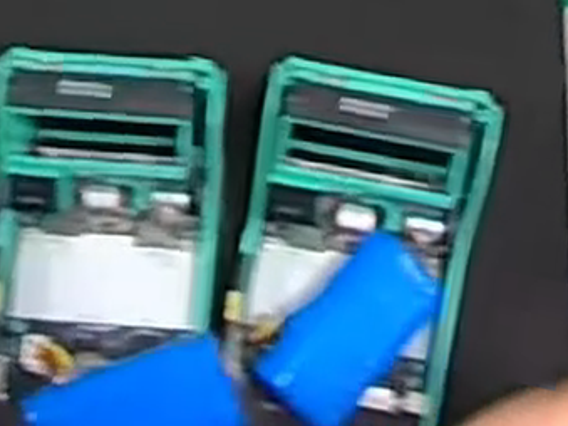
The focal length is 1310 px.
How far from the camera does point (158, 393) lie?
1.434 ft

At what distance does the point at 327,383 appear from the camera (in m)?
0.441

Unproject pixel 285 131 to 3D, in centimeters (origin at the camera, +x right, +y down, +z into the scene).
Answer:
(0.0, -2.7, 43.9)

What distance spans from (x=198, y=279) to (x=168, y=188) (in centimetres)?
3.4

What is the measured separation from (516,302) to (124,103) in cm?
16.3

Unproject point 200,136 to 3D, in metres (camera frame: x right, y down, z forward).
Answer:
(-0.028, -0.026, 0.441)

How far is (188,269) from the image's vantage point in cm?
46.8

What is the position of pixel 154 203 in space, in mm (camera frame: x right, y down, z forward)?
(-45, -3, 452)

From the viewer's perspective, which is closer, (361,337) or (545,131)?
(361,337)

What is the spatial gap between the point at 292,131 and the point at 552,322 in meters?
0.124

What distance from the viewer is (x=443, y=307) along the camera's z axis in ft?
1.496

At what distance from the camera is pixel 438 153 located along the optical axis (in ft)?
1.418

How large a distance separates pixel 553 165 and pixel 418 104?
9.0 centimetres

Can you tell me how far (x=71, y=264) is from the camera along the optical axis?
1.547 feet

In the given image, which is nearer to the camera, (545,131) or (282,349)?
(282,349)

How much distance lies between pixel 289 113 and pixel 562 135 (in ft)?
0.399

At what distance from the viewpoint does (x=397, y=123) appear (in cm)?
43.2

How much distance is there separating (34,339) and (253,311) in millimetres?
78

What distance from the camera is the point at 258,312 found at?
0.468 m

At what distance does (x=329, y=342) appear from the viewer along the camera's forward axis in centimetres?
44.3
